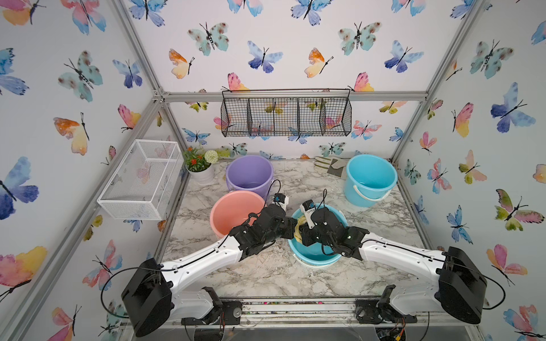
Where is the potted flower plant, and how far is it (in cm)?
(199, 164), 102.0 cm
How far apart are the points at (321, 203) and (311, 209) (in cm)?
3.9
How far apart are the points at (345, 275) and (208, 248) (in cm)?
57.7
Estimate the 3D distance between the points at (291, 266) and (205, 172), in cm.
59.0
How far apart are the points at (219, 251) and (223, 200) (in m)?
0.35
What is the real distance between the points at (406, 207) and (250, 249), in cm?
86.0
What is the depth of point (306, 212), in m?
0.74
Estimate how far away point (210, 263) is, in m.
0.49
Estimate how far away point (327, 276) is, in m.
0.84
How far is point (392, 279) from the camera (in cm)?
82.9
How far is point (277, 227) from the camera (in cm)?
61.5
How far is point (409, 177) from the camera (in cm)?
113.5
